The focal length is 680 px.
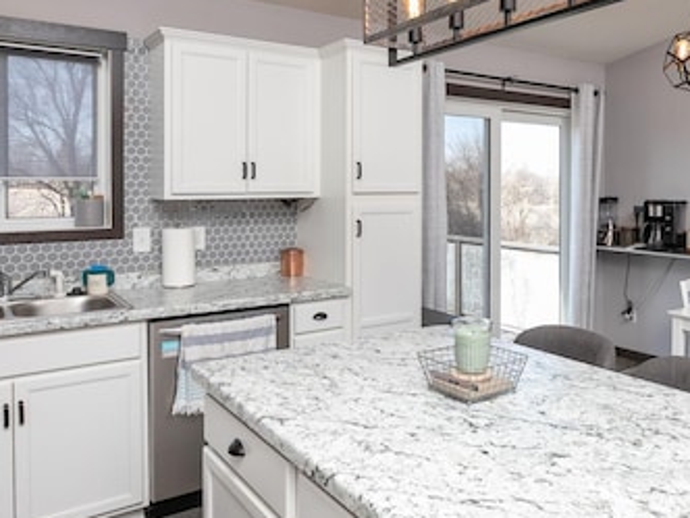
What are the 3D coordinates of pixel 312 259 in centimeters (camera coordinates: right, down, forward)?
(-16, 0, 375)

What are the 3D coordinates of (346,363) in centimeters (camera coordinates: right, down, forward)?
(1, 30, 197)

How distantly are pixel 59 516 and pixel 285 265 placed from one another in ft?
5.19

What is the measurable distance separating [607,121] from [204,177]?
11.6ft

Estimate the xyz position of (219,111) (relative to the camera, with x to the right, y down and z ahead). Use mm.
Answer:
(-576, -700, 3331)

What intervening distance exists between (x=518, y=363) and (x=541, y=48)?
11.8 ft

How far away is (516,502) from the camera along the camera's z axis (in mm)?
1067

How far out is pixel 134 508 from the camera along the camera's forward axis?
298cm

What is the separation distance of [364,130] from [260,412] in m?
2.14

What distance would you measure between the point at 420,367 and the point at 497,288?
2.92 m

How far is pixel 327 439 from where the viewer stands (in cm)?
138

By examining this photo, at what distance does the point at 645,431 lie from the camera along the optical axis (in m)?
1.35

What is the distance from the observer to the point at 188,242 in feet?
11.3

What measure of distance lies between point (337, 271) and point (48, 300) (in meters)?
1.30

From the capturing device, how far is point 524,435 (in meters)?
1.36

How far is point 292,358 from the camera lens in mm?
2039

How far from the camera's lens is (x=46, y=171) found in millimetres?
3387

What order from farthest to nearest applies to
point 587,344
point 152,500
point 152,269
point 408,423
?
point 152,269, point 152,500, point 587,344, point 408,423

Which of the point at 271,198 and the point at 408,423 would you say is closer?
the point at 408,423

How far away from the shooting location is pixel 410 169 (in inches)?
142

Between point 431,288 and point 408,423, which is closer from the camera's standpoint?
point 408,423

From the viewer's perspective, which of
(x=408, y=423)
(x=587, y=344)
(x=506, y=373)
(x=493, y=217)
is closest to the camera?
(x=408, y=423)

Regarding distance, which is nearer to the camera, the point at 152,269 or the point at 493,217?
the point at 152,269
